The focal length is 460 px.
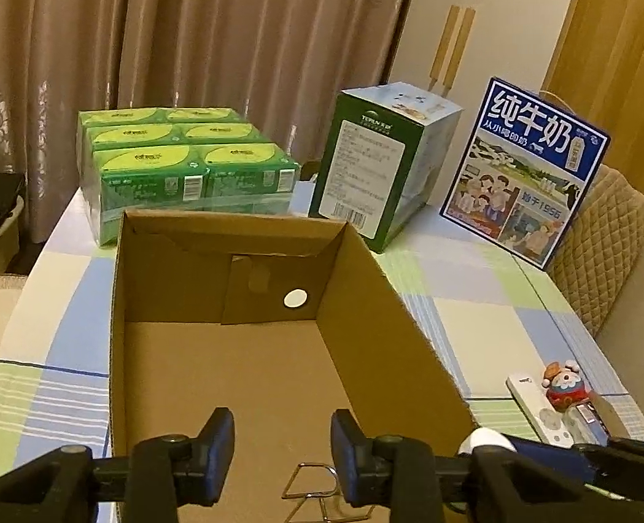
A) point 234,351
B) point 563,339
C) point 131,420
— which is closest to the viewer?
point 131,420

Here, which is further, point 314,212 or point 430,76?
point 430,76

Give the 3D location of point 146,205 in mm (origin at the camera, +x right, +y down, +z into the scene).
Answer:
(-204, -69, 507)

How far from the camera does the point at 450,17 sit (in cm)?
105.2

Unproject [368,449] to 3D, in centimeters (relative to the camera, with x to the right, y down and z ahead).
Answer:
(1.2, 4.5, 10.4)

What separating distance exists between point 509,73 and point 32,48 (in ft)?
4.693

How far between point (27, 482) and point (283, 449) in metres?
0.313

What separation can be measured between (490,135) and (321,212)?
33.2cm

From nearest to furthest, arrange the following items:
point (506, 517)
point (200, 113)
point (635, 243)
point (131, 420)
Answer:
point (506, 517) → point (131, 420) → point (200, 113) → point (635, 243)

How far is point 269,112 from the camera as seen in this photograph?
1.500 m

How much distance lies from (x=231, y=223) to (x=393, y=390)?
0.646 feet

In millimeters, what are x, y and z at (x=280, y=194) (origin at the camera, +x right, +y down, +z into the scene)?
(-55, -91, 615)

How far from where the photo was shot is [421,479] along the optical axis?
0.262ft

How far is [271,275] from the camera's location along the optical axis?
0.442 meters

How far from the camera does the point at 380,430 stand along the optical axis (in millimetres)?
365

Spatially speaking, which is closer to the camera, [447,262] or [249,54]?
[447,262]

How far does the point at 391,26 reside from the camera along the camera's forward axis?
54.69 inches

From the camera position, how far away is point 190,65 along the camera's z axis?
4.473ft

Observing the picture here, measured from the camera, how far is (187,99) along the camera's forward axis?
4.704 feet

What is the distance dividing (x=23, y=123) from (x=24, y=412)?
1479mm

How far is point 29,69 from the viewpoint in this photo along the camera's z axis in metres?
1.239

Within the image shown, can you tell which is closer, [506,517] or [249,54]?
[506,517]

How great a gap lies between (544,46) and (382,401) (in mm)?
764
